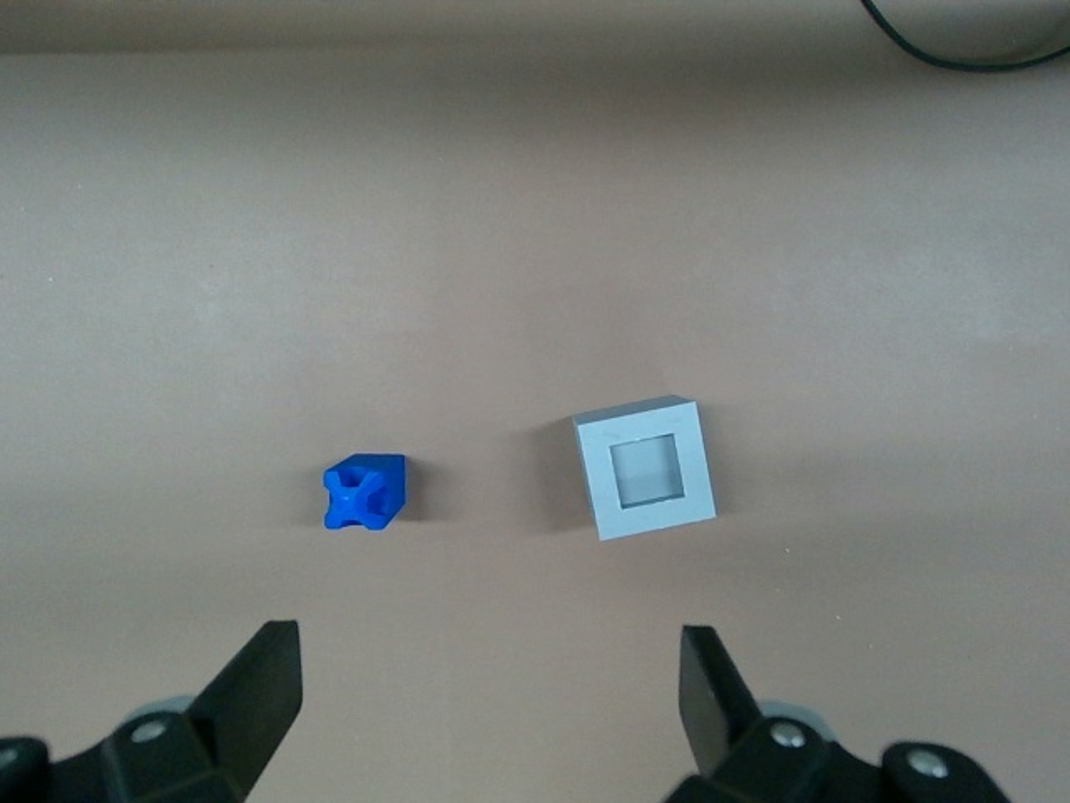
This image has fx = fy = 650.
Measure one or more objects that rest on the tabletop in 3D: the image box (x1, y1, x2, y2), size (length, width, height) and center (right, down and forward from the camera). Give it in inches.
small blue block: [323, 453, 406, 530], [2.0, 2.0, 3.8], [-5.2, 2.7, 20.3] in

